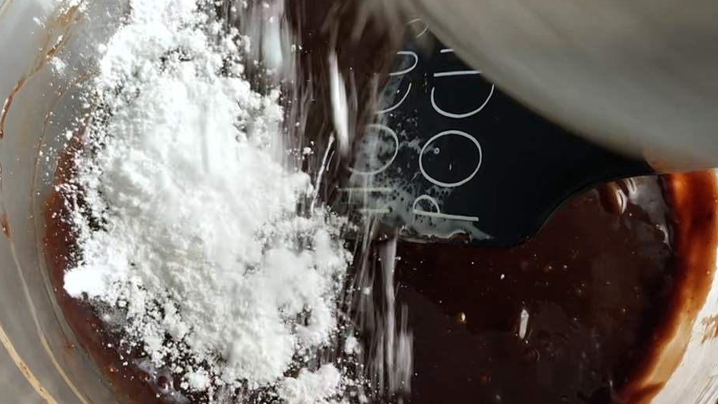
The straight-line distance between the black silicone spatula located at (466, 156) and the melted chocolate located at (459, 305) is 3.5 cm.
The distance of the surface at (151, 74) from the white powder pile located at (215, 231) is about 4.6 cm.
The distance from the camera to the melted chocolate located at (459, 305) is 32.0 cm.
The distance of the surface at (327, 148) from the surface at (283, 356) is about 4.8 cm.
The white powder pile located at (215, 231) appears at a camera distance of 31.2 cm.
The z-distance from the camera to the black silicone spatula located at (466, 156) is 31.1 cm.
